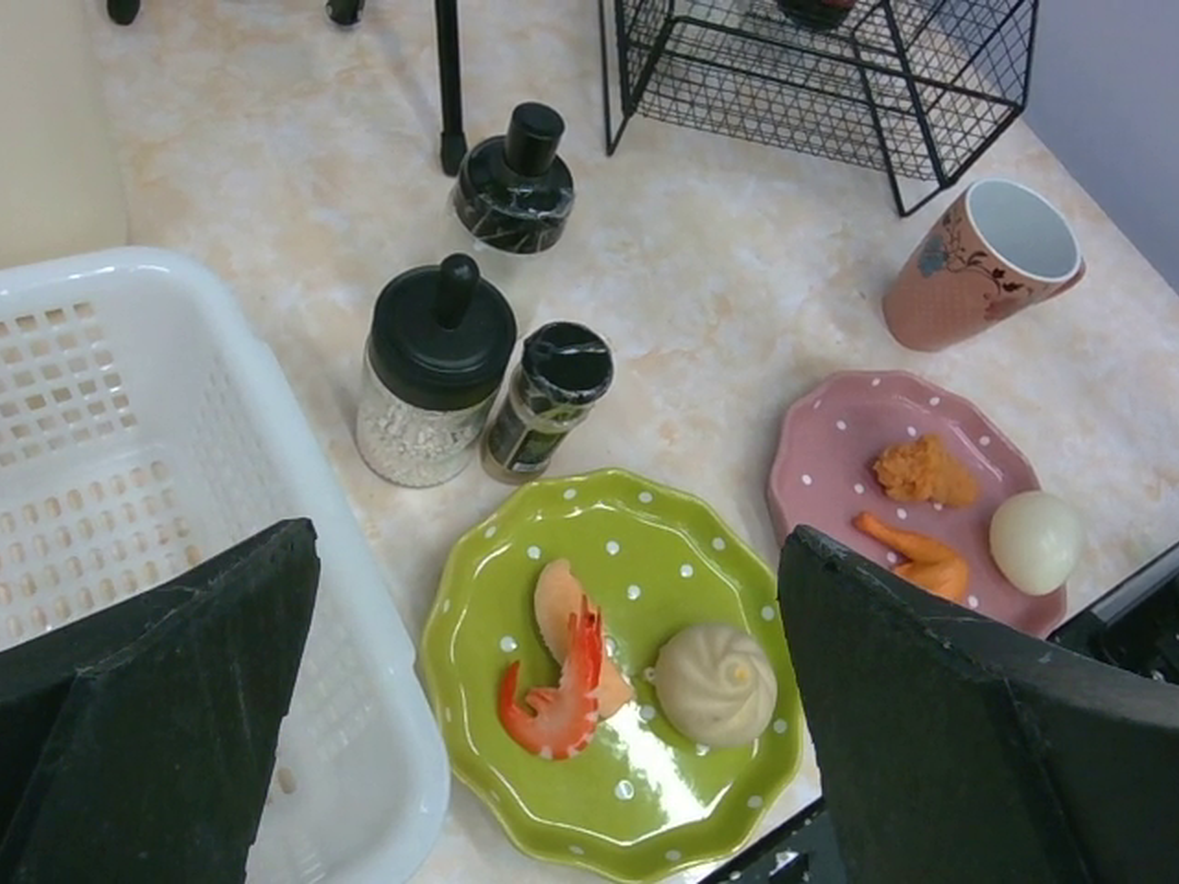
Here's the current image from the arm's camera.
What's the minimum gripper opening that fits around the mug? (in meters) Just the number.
0.078
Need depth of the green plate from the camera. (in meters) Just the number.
0.366
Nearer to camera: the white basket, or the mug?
white basket
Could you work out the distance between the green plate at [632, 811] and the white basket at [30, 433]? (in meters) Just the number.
0.319
